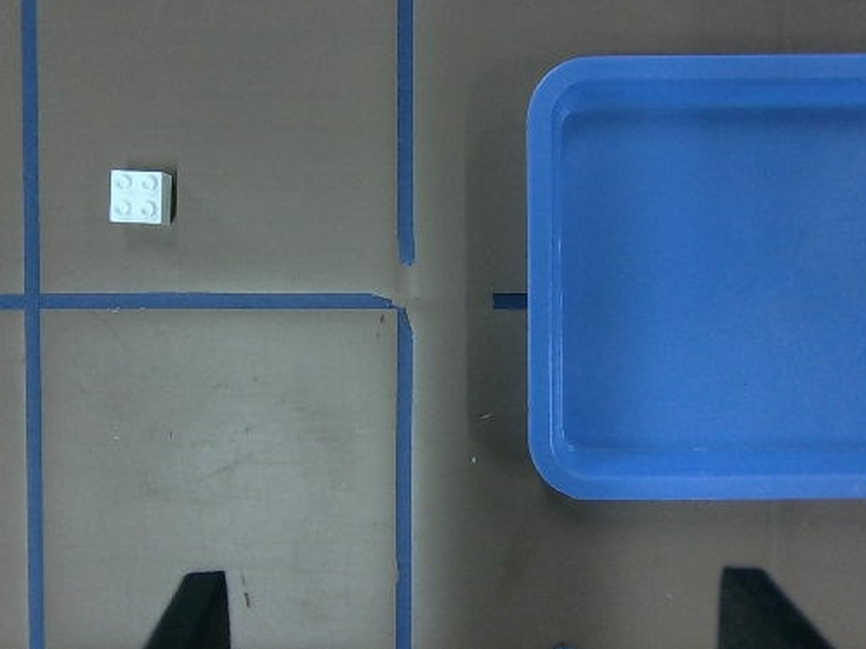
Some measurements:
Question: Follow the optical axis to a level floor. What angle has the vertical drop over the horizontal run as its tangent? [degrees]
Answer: 85 deg

